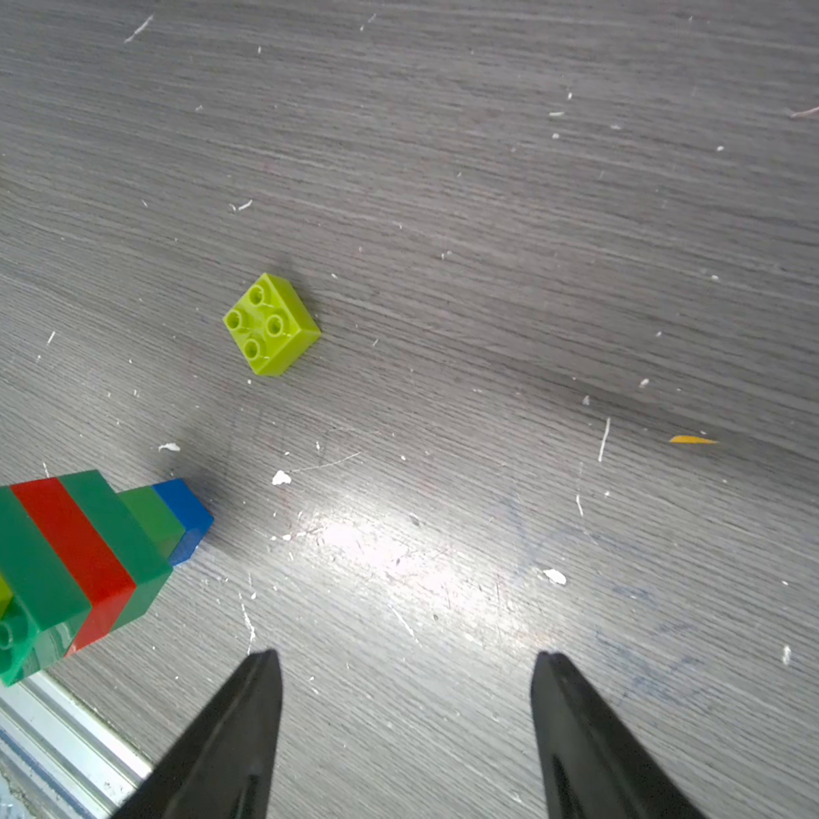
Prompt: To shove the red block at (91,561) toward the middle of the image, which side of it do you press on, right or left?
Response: left

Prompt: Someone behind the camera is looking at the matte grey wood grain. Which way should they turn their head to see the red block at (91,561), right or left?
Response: left

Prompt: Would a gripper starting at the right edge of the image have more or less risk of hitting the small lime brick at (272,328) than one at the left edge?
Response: less

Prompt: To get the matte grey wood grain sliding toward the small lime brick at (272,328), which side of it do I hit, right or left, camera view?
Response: right

